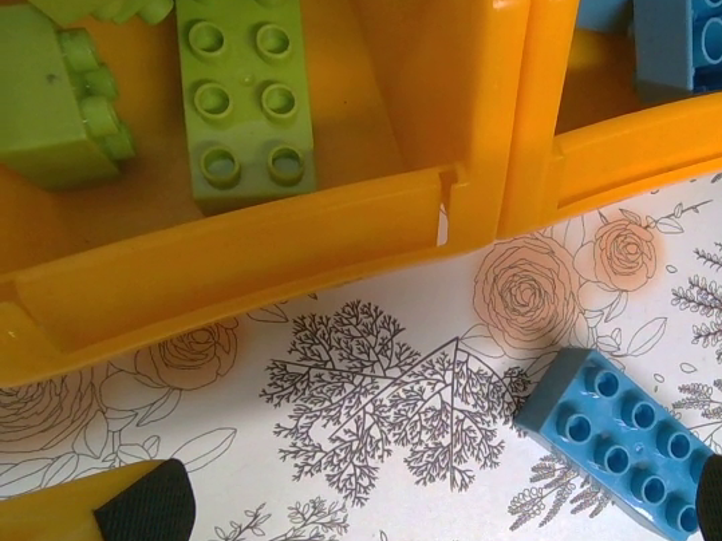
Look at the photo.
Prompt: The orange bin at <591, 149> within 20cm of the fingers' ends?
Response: Yes.

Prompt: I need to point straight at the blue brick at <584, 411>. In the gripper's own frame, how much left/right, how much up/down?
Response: 4.4cm to the right; 2.9cm down.

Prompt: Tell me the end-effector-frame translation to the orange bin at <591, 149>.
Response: 3.9cm to the right; 4.6cm up; 6.9cm forward.

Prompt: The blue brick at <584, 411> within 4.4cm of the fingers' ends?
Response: No.

